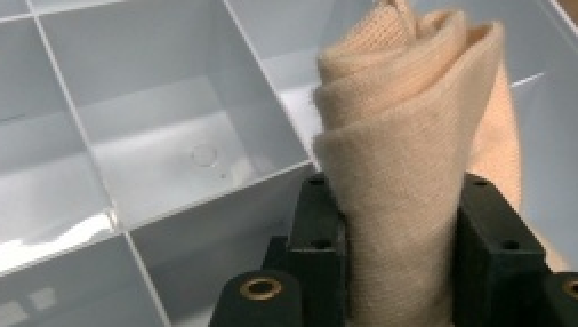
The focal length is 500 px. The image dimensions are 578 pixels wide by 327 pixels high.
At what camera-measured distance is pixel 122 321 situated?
0.598 ft

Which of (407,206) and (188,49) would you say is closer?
(407,206)

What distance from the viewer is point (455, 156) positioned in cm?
8.0

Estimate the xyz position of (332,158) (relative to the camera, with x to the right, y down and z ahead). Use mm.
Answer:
(7, -1, 80)

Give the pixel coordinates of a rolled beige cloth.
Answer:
(419,138)

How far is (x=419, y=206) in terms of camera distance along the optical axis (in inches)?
3.10

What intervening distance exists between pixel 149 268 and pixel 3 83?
83 millimetres

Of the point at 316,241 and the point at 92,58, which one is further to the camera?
the point at 92,58

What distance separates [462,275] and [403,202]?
1.8cm

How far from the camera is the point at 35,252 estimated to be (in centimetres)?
18.7

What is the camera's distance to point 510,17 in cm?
21.6

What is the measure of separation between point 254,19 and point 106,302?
127mm

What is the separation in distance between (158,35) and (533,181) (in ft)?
0.59

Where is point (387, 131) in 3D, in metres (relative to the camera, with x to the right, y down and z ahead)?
(0.015, -0.005, 0.075)

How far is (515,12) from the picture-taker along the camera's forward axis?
214 mm

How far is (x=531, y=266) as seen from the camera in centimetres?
6.9

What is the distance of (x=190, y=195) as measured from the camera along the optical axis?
20.9 cm
